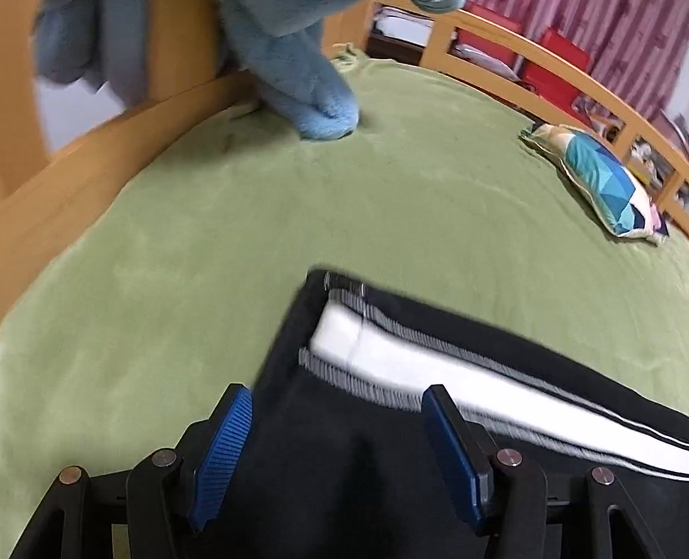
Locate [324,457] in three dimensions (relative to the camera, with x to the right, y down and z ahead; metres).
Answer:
(-0.009, 0.087, 0.151)

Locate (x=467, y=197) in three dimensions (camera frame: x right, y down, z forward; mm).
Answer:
(154, -105, 402)

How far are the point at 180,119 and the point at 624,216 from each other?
0.72 metres

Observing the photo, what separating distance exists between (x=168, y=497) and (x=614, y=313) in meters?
0.47

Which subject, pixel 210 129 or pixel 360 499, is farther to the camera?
pixel 210 129

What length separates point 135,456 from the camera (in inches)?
5.04

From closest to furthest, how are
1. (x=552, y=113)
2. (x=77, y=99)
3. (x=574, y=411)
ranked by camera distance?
(x=574, y=411) < (x=77, y=99) < (x=552, y=113)

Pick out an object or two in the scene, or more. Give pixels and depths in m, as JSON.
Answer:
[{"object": "light blue fleece", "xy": [299, 18], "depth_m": 0.272}, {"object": "green bed cover", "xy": [287, 228], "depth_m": 0.278}]

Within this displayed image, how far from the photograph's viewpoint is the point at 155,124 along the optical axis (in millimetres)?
294

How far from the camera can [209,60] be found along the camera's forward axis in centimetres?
32.6

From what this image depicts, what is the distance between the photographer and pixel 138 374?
0.16 metres

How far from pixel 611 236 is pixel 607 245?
5.9cm

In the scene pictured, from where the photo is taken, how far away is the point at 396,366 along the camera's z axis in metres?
0.18

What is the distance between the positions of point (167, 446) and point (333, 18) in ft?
2.85

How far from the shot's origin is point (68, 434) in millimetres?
118

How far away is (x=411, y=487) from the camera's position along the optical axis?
15.1cm

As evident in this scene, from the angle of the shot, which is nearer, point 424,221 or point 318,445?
point 318,445

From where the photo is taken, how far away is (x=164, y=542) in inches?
1.69
